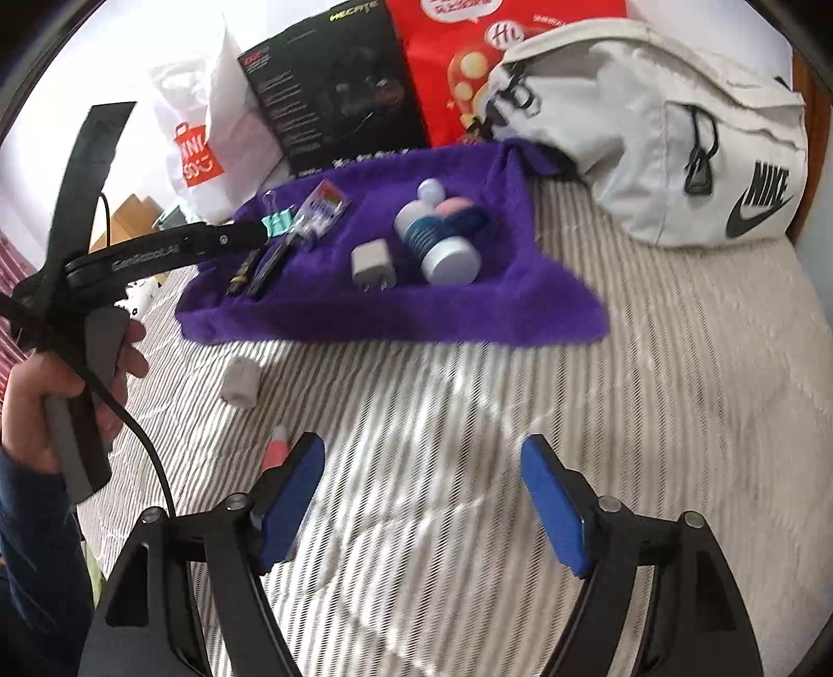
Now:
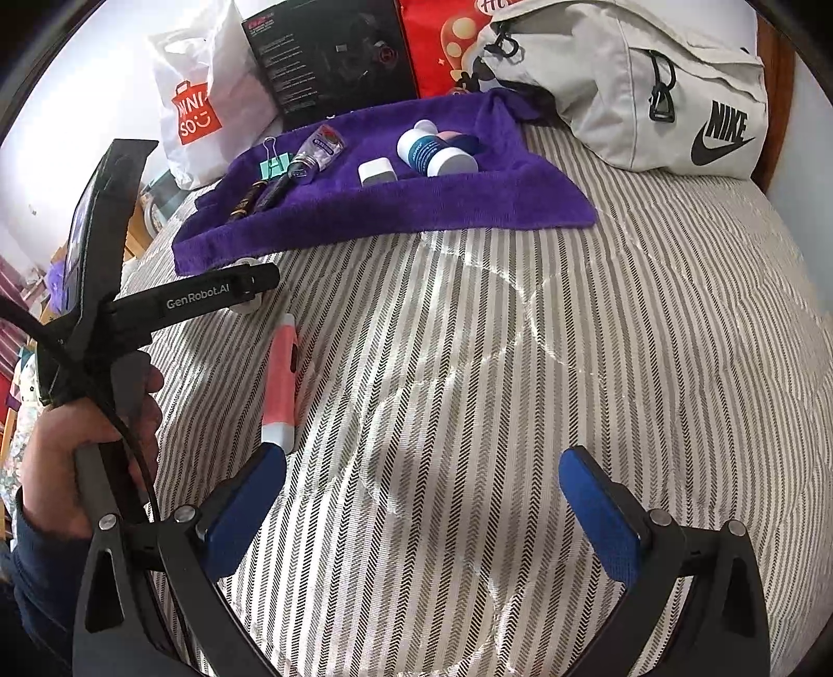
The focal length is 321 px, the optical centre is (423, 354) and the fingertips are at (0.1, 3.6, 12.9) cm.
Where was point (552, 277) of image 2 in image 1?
[545, 415]
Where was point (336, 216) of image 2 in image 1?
[327, 318]
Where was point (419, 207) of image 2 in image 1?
[412, 317]
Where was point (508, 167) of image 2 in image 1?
[509, 274]
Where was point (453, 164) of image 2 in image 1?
[449, 264]
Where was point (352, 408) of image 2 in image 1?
[336, 535]
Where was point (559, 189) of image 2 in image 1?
[567, 297]
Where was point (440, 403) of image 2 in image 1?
[412, 548]
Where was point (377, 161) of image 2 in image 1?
[372, 246]
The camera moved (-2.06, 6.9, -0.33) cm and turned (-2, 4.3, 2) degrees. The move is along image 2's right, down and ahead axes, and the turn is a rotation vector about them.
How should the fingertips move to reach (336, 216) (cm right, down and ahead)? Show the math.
Match in image 1: (327, 318)
Lens distortion: too large to triangulate
Estimated depth: about 20.4 cm
Right of the camera: about -6.1 cm
Down from the camera: about -9.7 cm
From the fingertips = (right, down, depth) - fingertips = (-6.1, -9.7, 20.4) - (0.1, 3.6, 12.9) = (-6.2, -13.3, 7.5) cm
Between the fingers? no
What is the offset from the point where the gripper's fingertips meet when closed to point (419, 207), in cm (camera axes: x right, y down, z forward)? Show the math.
Match in image 1: (412, 317)
Lens distortion: too large to triangulate
Estimated depth: about 19.4 cm
Right of the camera: about -0.2 cm
Down from the camera: about -9.6 cm
From the fingertips = (right, down, depth) - fingertips = (-0.2, -9.6, 19.4) - (0.1, 3.6, 12.9) = (-0.3, -13.2, 6.5) cm
Between the fingers? no
